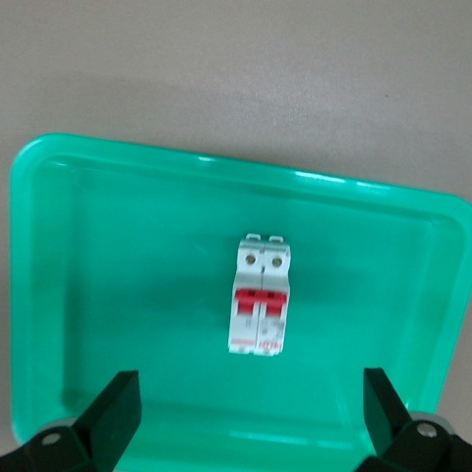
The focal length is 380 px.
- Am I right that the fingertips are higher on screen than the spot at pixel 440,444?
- yes
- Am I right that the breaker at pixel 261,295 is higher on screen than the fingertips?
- yes
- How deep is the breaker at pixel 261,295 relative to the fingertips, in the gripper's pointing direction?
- 3 inches
